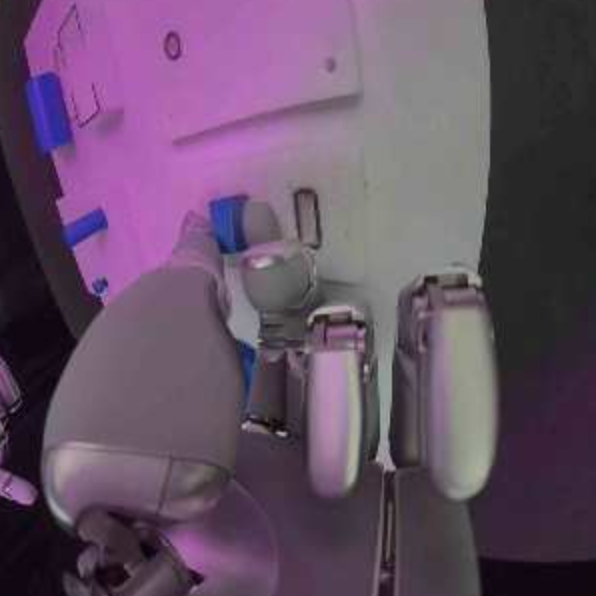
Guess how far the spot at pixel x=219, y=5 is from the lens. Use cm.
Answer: 8.9cm
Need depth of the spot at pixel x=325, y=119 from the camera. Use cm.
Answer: 10.7cm
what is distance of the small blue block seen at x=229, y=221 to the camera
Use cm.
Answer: 12.5cm
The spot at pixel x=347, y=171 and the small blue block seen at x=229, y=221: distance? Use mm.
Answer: 59mm
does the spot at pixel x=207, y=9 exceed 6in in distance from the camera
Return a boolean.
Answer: False
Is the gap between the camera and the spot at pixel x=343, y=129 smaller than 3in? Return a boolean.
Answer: False
